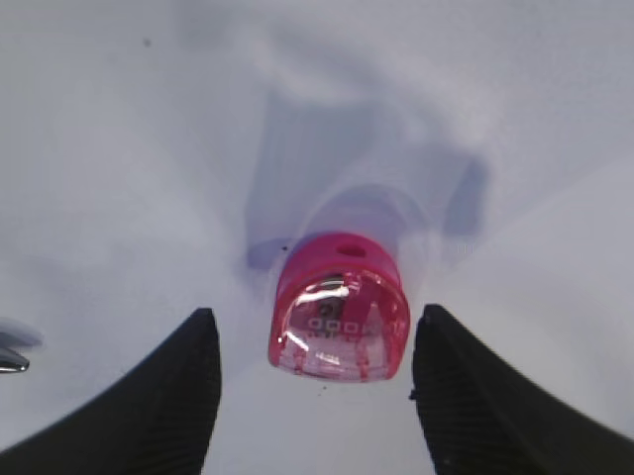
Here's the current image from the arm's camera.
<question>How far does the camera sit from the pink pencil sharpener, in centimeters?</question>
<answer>12.9 centimetres.</answer>
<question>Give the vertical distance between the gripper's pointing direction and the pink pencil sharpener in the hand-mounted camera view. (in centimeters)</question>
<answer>Down: 0.7 centimetres.</answer>
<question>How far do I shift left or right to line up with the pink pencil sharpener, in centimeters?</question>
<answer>Right: 0.7 centimetres.</answer>
